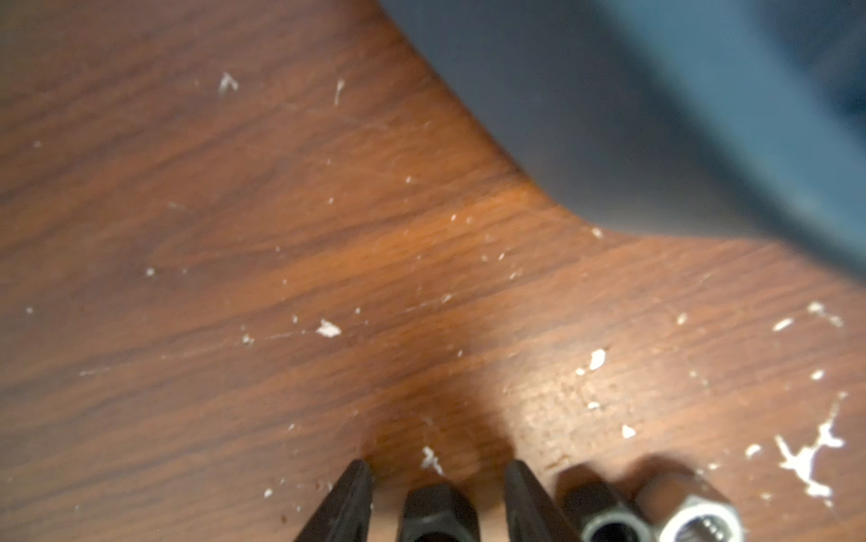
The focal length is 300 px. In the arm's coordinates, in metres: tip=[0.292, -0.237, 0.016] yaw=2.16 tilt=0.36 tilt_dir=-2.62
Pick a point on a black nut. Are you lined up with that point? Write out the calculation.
Black nut: pixel (438, 513)
Where the gripper would land: (434, 468)
Gap right in the picture: about 0.000 m
Gap up in the picture: about -0.005 m
Picture right, in the arm's axes = (cos(yaw), sin(yaw)) = (cos(2.16), sin(2.16)) = (-0.556, 0.831)
Picture up, in the arm's axes = (-sin(yaw), cos(yaw)) = (-0.831, -0.556)
Move = gap right * picture right + gap up * picture up = 0.000 * (-0.556, 0.831) + (-0.005) * (-0.831, -0.556) = (0.004, 0.003) m
Target = tip + move = (0.292, -0.237) + (0.004, 0.003) = (0.296, -0.234) m
Distance to move = sqrt(0.004^2 + 0.003^2) = 0.005 m
Lined up (within 0.02 m)? 0.005 < 0.02, so yes
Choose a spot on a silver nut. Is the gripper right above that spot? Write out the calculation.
Silver nut: pixel (698, 516)
Where the gripper would land: (434, 468)
Gap right in the picture: about 0.077 m
Gap up in the picture: about -0.009 m
Picture right, in the arm's axes = (cos(yaw), sin(yaw)) = (cos(2.16), sin(2.16)) = (-0.556, 0.831)
Picture up, in the arm's axes = (-sin(yaw), cos(yaw)) = (-0.831, -0.556)
Move = gap right * picture right + gap up * picture up = 0.077 * (-0.556, 0.831) + (-0.009) * (-0.831, -0.556) = (-0.035, 0.069) m
Target = tip + move = (0.292, -0.237) + (-0.035, 0.069) = (0.257, -0.168) m
Distance to move = sqrt((-0.035)^2 + 0.069^2) = 0.077 m
Lined up (within 0.02 m)? 0.077 >= 0.02, so no
